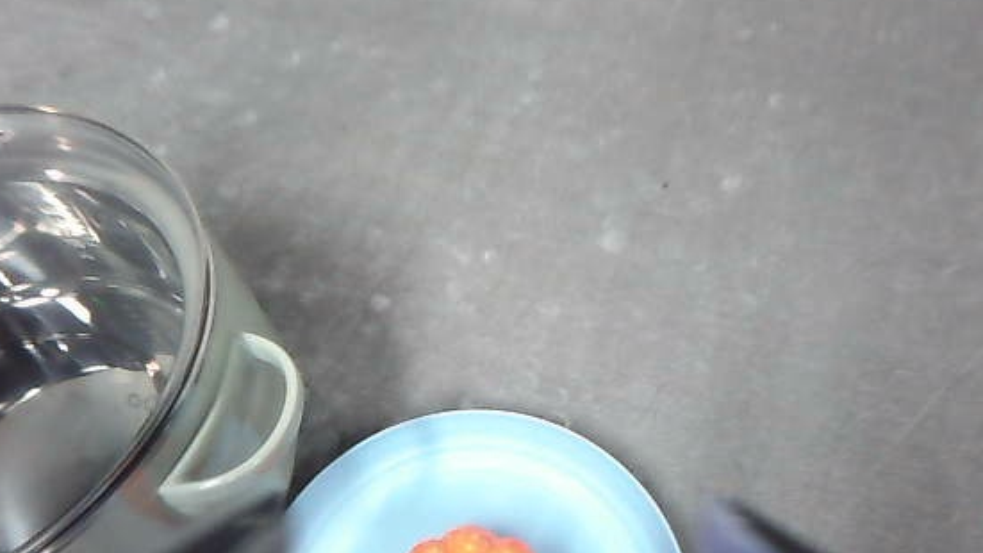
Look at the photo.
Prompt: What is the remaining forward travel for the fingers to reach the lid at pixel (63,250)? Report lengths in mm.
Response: 259 mm

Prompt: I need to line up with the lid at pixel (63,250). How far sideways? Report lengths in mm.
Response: Left: 205 mm

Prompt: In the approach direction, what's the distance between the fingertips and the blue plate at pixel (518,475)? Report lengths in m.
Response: 0.238 m

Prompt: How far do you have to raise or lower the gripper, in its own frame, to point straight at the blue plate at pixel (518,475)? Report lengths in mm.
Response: Down: 129 mm

